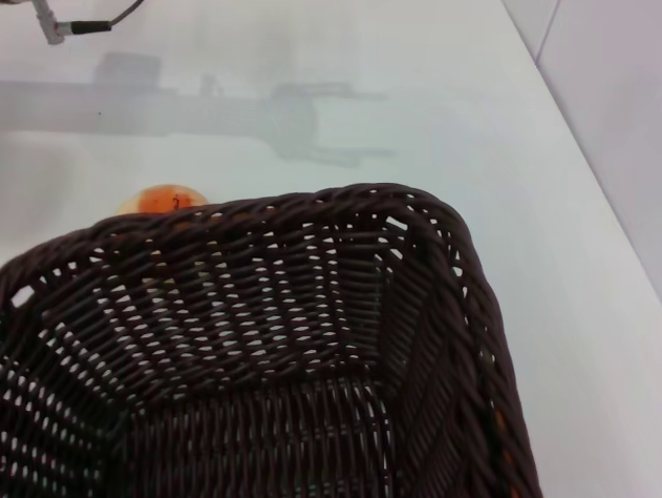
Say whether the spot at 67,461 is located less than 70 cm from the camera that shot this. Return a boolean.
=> true
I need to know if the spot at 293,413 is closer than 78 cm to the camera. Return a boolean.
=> true
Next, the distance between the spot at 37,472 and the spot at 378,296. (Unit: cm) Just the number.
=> 19
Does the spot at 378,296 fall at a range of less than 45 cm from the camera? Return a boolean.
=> true
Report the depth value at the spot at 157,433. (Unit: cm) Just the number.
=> 37
